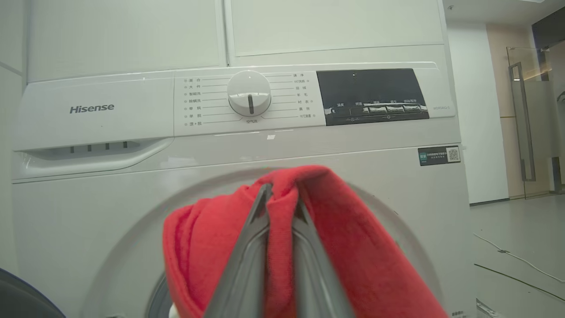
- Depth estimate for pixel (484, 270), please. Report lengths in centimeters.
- I'd estimate 117.7 centimetres.
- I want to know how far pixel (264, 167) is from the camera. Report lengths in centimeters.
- Its depth is about 24.0 centimetres.
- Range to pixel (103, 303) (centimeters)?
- It's roughly 23.1 centimetres from the lens.
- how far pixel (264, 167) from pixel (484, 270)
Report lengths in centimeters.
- Best guess: 164.3 centimetres.
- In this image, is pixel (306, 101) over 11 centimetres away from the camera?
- Yes
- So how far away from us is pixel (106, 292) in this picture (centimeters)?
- Estimated at 23.2 centimetres.
